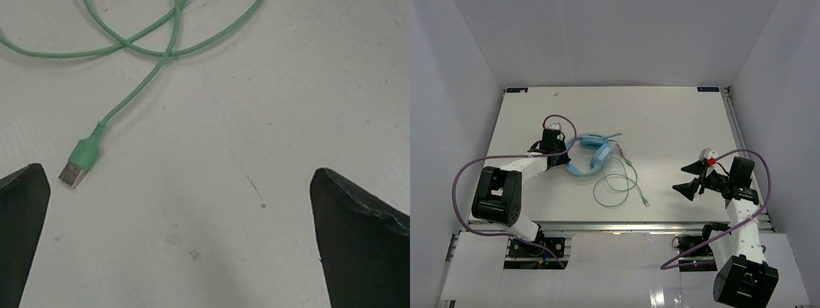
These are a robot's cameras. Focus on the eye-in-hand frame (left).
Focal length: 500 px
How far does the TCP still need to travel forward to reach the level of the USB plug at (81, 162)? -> 9.2cm forward.
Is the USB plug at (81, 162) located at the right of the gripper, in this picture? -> no
